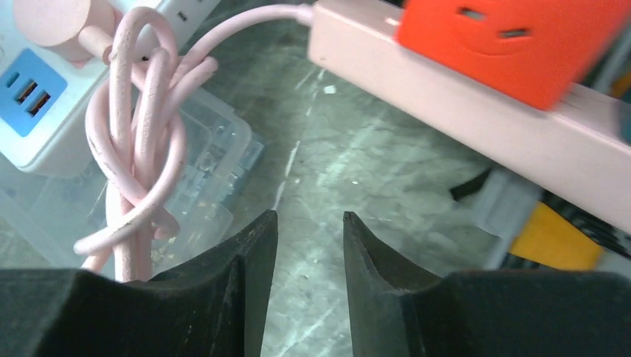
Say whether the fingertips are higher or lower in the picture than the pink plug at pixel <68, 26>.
Lower.
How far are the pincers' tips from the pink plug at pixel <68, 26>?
Approximately 13.4 cm.
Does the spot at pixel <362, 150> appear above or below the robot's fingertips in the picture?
Above.
